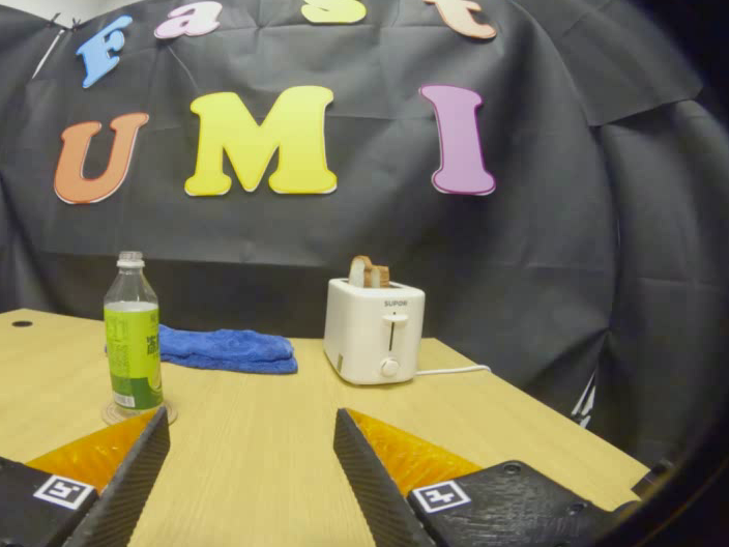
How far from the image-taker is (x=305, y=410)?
0.371 metres

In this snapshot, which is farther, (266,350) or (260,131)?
(260,131)

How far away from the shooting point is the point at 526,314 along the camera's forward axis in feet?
2.217

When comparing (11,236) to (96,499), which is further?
(11,236)

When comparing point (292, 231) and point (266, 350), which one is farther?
point (292, 231)

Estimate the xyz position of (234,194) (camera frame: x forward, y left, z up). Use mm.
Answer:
(669, 265, 197)

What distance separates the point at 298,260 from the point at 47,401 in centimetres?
52.6

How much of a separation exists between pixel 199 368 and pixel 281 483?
0.993ft

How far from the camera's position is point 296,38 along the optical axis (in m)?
0.685

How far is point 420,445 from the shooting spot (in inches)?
4.43

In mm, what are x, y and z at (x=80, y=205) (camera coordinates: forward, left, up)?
(639, 709, 224)

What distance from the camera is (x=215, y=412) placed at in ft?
1.080

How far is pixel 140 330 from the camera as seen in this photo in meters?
0.261

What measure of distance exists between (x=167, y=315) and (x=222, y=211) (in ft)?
0.970

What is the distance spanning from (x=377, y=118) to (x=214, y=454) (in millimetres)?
710

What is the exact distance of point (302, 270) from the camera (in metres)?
0.669

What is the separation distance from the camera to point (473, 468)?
0.311ft

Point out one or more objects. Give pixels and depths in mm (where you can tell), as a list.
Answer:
- white toaster [375, 332]: 453 mm
- green-labelled water bottle [133, 334]
- folded blue cloth [227, 349]: 499 mm
